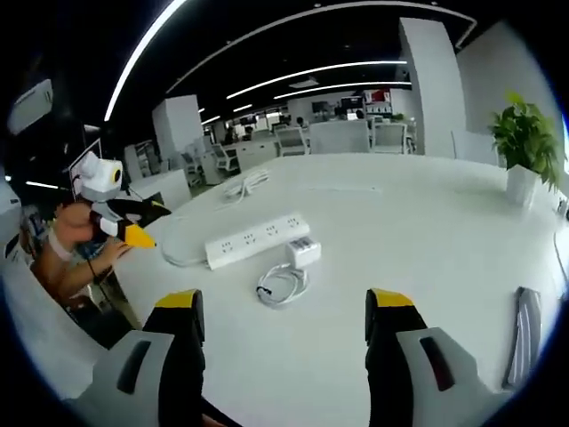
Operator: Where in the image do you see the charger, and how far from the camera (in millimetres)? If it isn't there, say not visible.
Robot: 303,252, 276 mm
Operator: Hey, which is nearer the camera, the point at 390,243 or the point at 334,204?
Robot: The point at 390,243.
